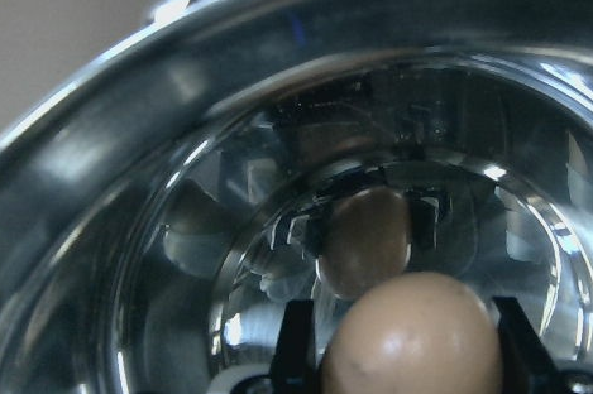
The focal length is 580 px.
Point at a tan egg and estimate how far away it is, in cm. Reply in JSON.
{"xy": [412, 355], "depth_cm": 13.0}
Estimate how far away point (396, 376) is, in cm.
12.9
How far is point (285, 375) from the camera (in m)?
0.117
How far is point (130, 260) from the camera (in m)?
0.161
